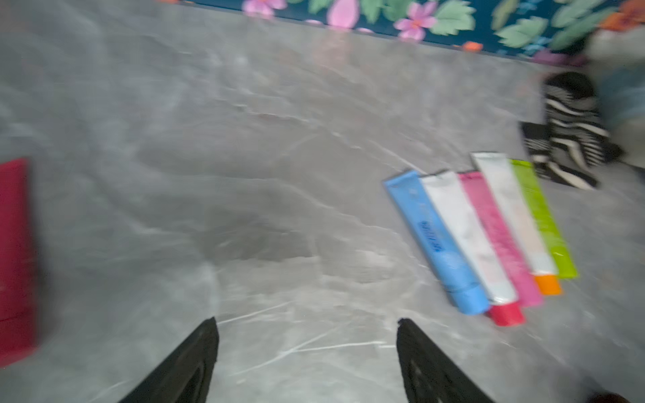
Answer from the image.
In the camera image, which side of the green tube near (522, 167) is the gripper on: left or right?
left
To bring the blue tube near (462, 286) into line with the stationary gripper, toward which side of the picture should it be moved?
left
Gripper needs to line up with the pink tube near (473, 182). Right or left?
right
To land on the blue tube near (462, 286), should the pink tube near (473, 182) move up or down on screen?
down
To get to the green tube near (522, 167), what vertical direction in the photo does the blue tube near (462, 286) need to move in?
up
